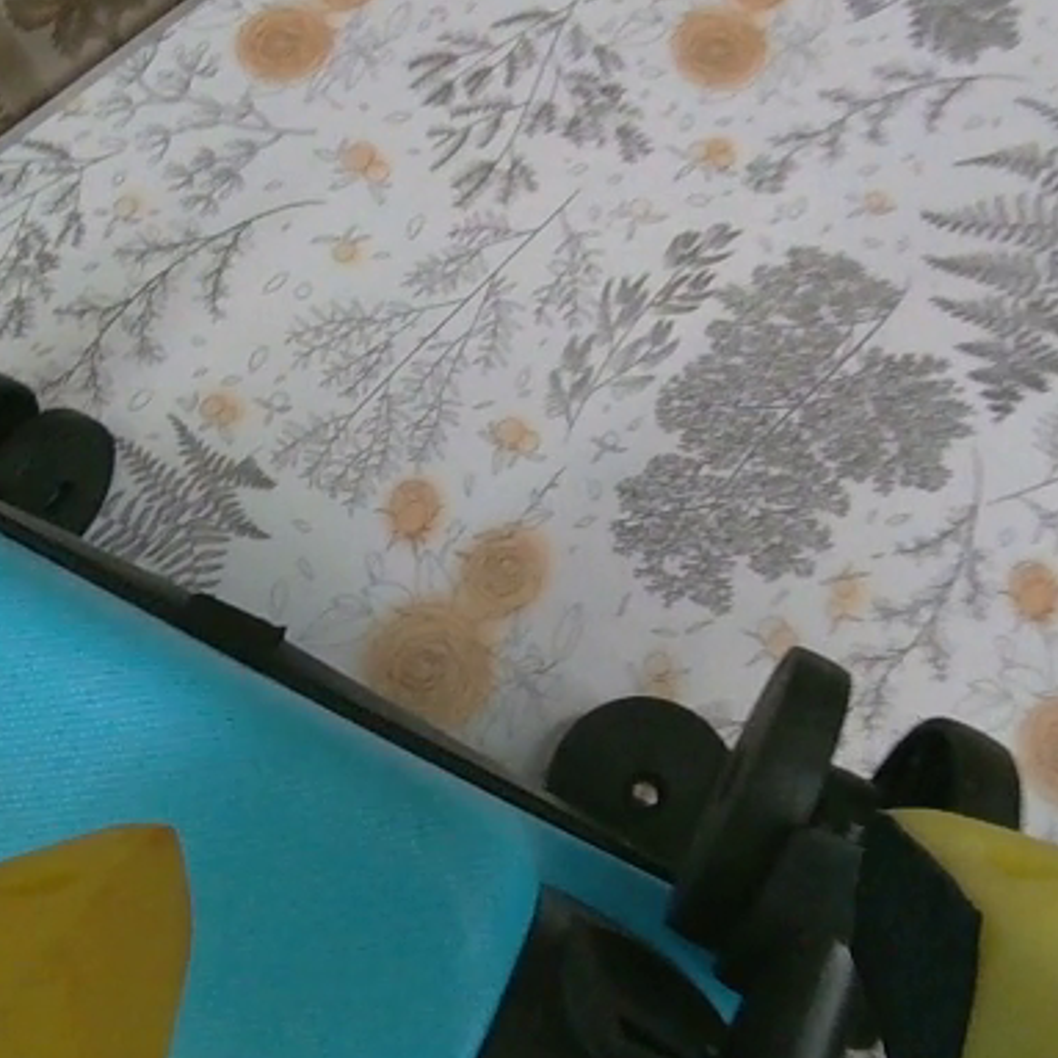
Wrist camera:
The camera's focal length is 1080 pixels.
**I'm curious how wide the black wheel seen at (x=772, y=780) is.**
Around 0.016 m

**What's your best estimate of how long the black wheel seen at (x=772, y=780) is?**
Around 0.053 m

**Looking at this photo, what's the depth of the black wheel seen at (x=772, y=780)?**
Around 0.176 m

